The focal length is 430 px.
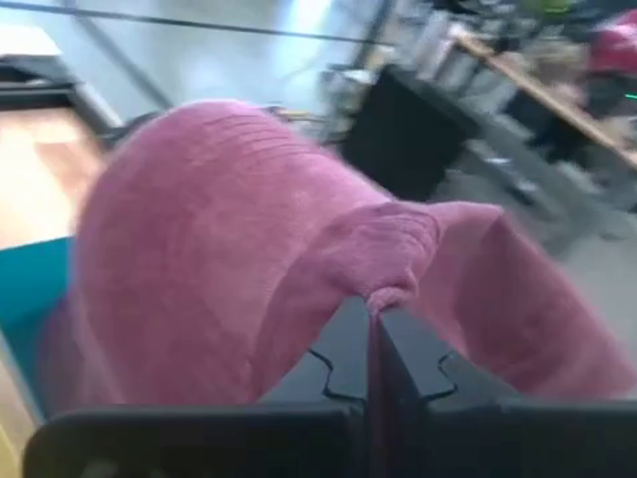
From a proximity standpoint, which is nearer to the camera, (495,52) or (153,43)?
(495,52)

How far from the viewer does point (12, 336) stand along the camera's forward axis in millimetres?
289

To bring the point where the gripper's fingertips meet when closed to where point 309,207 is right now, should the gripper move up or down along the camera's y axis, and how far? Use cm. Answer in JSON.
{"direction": "up", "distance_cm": 2.8}

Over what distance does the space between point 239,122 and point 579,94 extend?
8.001ft

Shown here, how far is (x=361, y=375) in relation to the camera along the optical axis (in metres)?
0.066

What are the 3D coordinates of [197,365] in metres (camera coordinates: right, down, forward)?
(-0.034, 0.035, 0.120)

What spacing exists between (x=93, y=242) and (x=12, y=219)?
0.313m

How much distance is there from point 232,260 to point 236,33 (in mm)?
3562

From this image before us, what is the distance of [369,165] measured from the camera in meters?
2.502

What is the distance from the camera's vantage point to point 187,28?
298.8 centimetres

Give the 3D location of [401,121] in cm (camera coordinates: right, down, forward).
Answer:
(44.5, -62.8, 229.6)

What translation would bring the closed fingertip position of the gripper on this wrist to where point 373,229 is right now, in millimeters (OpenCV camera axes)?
(2, -22, 8)

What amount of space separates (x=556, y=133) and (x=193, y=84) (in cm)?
207.3

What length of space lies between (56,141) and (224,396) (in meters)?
0.465

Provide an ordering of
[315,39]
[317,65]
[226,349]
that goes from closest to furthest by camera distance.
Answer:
[226,349]
[317,65]
[315,39]

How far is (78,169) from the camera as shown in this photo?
454 mm

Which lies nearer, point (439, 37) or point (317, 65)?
point (439, 37)

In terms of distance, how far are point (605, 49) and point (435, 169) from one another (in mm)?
946

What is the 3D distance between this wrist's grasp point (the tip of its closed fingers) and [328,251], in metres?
0.019

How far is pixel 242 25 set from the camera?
3.410 meters

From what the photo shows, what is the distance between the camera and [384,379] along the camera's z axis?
0.271ft

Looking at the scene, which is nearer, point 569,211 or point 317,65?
point 569,211

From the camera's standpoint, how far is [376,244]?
0.370 ft

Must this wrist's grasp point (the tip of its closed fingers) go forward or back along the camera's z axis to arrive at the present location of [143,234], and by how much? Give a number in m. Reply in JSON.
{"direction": "forward", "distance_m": 0.026}

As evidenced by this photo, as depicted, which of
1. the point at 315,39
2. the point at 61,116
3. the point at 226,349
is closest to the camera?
the point at 226,349

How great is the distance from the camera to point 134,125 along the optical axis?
1.640 ft

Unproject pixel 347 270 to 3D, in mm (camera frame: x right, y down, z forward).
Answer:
(7, 8, 107)
